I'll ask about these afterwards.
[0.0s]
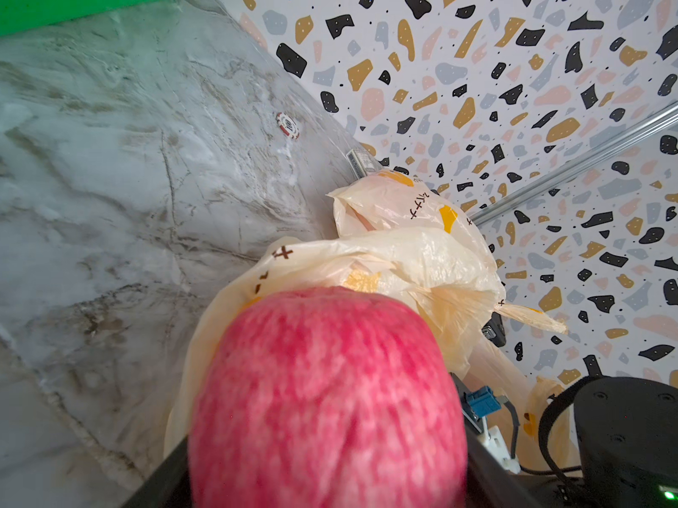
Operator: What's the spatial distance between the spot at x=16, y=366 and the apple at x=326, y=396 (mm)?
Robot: 167mm
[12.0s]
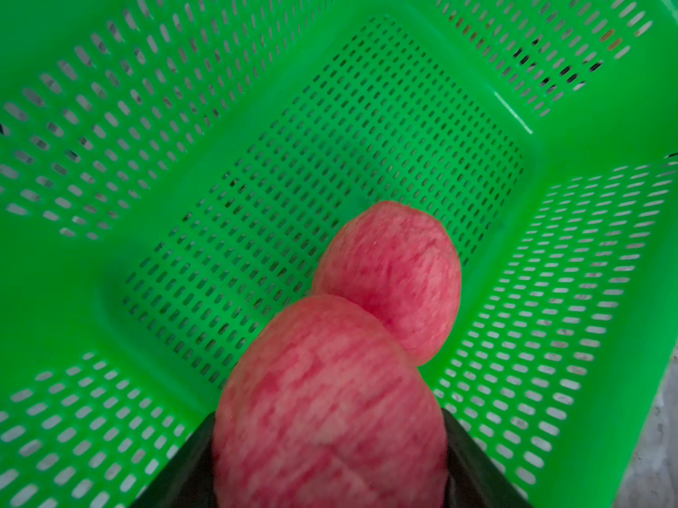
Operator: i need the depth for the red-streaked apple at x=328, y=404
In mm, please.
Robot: Close to 64mm.
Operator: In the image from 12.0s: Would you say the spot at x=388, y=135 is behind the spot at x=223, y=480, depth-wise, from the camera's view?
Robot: yep
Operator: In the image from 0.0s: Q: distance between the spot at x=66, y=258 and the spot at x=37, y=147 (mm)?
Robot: Roughly 71mm in a straight line.
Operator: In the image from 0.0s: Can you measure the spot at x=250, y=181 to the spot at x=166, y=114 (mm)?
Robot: Approximately 90mm.
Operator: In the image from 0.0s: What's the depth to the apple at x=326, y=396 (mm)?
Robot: About 57mm.
